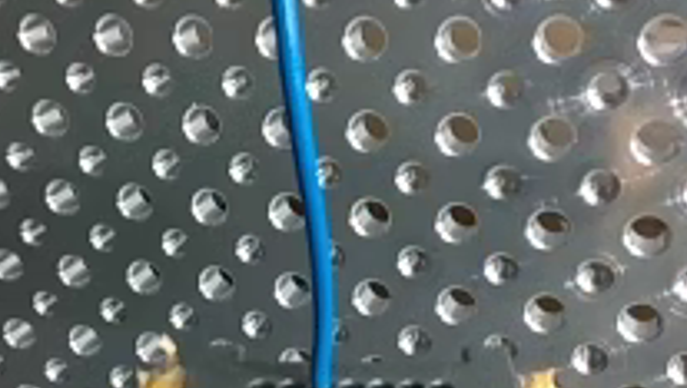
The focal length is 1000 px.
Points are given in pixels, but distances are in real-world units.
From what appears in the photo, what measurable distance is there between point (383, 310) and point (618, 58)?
80 millimetres

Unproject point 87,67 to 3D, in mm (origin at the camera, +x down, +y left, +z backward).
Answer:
(-29, 60, -237)

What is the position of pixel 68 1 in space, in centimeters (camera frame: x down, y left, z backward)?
(-4.4, 6.4, -23.5)

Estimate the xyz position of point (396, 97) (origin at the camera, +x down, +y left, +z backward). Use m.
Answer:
(-0.021, -0.011, -0.217)

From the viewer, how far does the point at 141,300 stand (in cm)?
25.3

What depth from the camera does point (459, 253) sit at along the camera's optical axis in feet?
0.736

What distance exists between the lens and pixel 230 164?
0.234 m

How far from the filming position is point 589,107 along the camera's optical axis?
8.11 inches

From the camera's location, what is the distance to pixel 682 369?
0.218 metres

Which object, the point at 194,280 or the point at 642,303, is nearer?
the point at 642,303

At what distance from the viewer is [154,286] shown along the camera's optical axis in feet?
0.831

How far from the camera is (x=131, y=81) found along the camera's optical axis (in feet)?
0.771

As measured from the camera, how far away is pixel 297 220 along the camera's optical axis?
23.6 cm

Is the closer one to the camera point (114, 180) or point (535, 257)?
point (535, 257)

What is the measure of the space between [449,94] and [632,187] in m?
0.043

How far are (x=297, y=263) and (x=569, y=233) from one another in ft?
0.209

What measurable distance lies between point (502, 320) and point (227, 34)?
0.089 meters

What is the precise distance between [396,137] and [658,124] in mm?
54

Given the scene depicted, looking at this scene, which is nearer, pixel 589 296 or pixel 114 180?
pixel 589 296

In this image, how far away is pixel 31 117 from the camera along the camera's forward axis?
0.246 m

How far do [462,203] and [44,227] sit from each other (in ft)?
0.356
